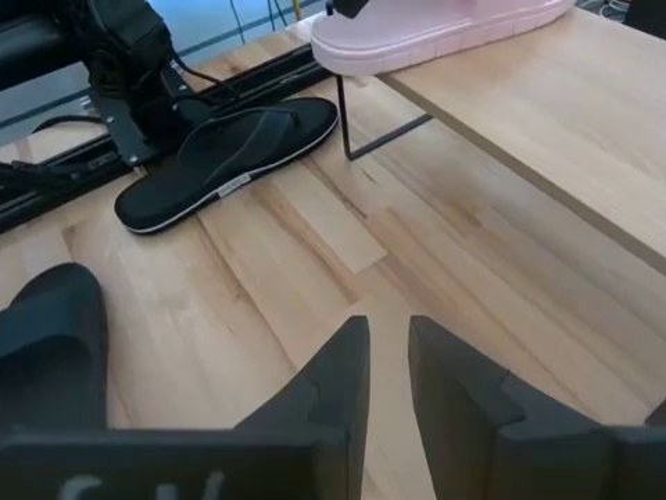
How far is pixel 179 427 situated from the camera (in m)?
0.367

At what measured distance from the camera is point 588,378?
1.115 ft

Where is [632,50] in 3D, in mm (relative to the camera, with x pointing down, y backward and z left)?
(-162, -355, -244)

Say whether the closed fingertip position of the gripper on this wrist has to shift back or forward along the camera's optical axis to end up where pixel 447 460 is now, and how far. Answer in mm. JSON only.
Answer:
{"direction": "back", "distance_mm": 30}

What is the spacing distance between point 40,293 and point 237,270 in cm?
17.2

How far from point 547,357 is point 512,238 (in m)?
0.125

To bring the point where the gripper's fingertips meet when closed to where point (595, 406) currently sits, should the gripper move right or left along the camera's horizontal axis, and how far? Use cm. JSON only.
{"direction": "right", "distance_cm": 18.1}

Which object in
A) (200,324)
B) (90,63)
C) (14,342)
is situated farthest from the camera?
(90,63)

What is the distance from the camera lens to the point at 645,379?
0.332 m

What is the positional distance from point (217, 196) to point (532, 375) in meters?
0.375

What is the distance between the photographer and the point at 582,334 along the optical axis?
0.363 m

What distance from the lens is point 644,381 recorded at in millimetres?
332

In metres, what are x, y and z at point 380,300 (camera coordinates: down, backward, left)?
(0.046, -0.412, -0.044)

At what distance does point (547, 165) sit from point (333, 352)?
10.41 inches

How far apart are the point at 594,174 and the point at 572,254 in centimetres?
14.8

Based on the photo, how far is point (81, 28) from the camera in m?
0.491

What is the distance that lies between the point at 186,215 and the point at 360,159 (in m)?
0.210

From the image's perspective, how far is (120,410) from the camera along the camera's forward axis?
1.259 feet

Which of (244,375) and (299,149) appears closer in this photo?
(244,375)

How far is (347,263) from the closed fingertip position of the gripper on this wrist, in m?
0.337

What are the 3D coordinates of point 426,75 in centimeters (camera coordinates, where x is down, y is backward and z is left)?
(-14.2, -36.6, -7.7)

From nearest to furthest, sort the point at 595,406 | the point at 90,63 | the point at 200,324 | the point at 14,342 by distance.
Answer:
the point at 595,406
the point at 14,342
the point at 200,324
the point at 90,63

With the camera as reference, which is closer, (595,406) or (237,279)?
(595,406)

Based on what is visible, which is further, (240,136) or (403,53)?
(240,136)

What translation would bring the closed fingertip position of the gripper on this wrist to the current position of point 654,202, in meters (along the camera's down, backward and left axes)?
(-0.048, -0.155, -0.179)

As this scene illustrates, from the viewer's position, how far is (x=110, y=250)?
50.2cm

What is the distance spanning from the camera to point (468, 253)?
0.431 metres
